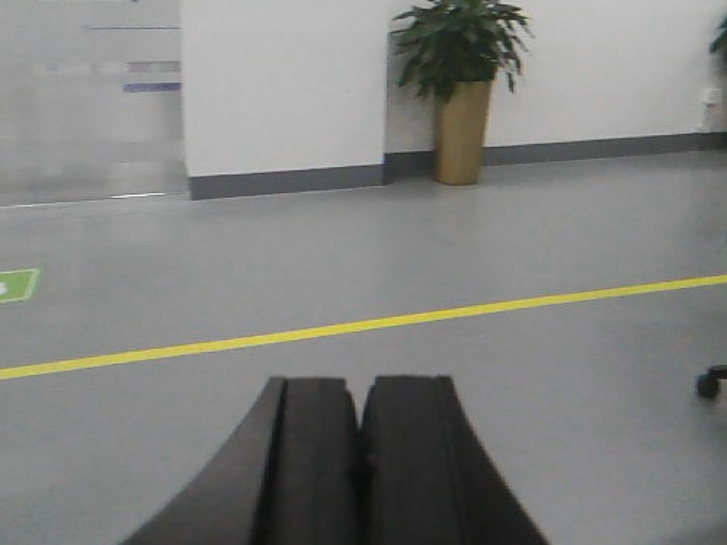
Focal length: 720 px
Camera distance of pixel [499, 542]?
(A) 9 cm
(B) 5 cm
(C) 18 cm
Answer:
A
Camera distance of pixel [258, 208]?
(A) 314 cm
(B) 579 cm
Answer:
A
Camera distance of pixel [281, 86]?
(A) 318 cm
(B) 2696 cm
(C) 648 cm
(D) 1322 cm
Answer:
A
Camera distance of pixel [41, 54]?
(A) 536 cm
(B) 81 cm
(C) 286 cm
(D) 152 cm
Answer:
C
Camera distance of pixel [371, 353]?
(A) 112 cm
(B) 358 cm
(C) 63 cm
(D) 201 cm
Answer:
D
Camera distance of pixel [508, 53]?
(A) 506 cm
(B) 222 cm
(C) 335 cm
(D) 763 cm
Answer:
C
